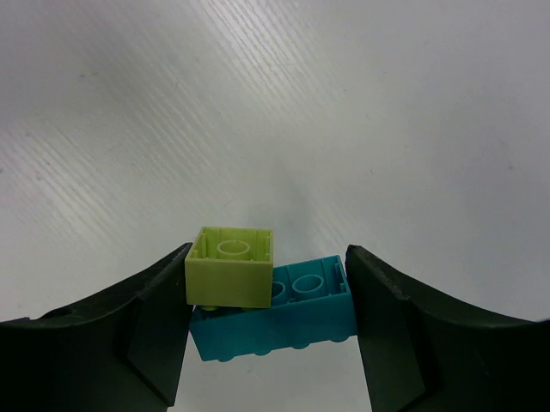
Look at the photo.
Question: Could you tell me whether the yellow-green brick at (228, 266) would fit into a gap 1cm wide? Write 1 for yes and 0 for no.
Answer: 0

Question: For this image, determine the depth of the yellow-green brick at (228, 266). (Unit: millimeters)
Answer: It's 123mm away.

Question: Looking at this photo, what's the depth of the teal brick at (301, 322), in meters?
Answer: I'd estimate 0.128m.

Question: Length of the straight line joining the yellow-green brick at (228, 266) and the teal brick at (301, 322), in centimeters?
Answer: They're about 3.5cm apart.

